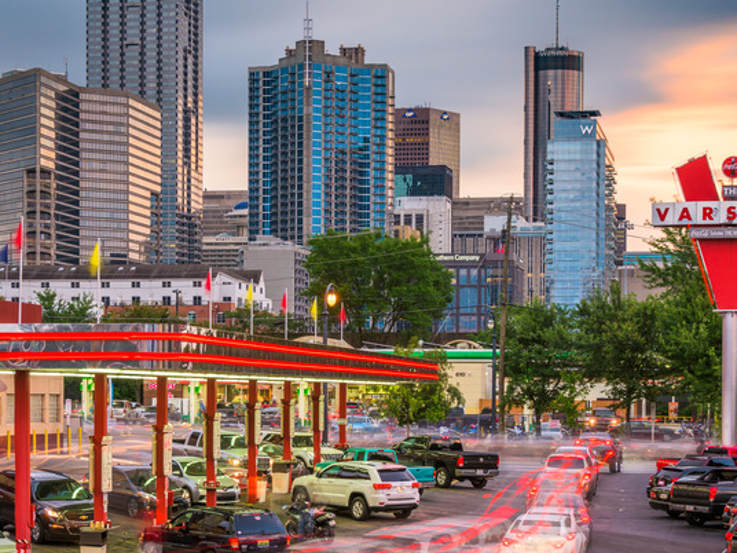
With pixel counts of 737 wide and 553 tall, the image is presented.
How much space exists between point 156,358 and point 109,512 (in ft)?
42.6

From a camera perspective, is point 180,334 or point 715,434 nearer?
point 180,334

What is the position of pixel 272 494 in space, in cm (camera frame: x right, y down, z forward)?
(-348, 794, 4194)

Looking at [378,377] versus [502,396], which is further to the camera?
[502,396]

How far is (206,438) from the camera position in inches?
1373

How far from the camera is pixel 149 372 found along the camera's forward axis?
86.4ft

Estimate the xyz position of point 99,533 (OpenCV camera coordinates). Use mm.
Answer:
(-5903, 5631, 25253)

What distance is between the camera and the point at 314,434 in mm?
44960

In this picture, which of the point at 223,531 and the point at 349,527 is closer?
the point at 223,531

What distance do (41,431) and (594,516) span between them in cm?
4097

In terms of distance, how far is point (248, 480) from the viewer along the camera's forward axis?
38.7 m

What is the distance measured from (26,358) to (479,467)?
2396 cm

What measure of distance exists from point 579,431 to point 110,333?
2287 inches

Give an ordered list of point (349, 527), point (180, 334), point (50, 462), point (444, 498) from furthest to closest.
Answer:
1. point (50, 462)
2. point (444, 498)
3. point (349, 527)
4. point (180, 334)

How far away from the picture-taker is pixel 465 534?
31.5 metres

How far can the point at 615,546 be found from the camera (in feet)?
101

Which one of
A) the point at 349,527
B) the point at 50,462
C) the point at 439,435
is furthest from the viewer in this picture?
the point at 439,435

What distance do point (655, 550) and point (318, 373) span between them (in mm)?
12839

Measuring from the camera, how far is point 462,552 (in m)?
28.5

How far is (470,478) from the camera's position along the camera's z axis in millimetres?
45012

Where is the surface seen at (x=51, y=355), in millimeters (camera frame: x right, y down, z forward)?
(-6766, 1688, 24556)

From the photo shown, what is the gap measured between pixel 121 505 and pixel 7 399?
31.7 m

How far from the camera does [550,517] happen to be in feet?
89.6
